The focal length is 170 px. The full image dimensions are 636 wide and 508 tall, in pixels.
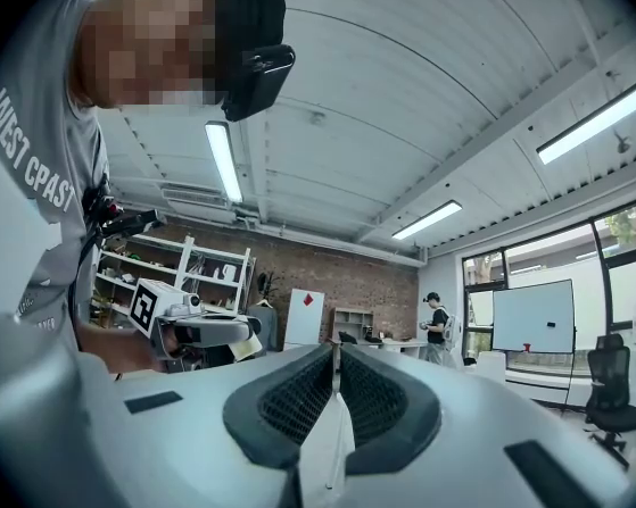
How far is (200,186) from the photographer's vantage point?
7.390 feet

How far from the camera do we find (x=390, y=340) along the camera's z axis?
3.082m

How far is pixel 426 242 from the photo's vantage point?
3.280m

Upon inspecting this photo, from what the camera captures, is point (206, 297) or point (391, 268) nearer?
point (206, 297)

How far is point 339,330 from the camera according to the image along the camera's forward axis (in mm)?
3115

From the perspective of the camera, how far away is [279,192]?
2432mm

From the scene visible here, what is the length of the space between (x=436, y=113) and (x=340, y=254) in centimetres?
275.2

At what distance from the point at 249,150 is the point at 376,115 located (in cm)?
118.7

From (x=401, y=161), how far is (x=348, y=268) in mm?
2280

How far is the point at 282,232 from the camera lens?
2882mm

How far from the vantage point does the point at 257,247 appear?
9.960ft

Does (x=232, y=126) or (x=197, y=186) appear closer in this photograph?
(x=232, y=126)

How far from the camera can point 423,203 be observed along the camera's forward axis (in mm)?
2034

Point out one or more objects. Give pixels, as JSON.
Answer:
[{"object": "office chair", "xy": [606, 391]}]

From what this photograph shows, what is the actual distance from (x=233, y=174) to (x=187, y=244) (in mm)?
1328

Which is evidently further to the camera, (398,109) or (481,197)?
(481,197)

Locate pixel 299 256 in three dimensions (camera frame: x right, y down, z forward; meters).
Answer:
(-0.341, 0.042, 3.199)

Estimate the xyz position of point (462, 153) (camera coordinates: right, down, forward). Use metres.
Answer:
(1.312, -0.945, 1.142)
